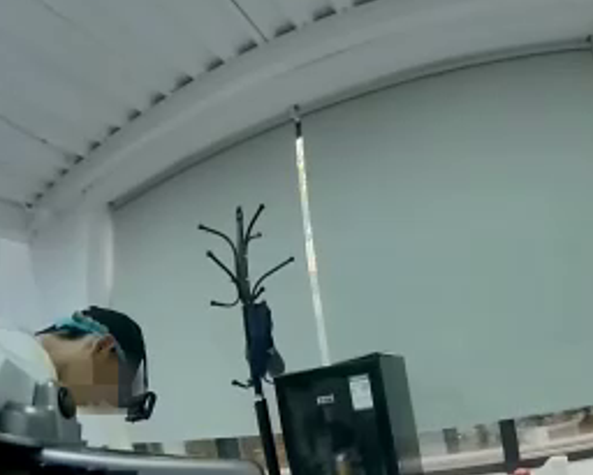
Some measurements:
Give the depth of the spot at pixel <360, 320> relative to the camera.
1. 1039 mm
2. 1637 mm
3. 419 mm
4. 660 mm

2. 1637 mm

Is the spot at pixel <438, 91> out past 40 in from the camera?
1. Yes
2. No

1. Yes

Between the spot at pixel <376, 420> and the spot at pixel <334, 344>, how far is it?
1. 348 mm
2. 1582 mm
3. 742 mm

3. 742 mm

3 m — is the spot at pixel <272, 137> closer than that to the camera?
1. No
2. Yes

2. Yes

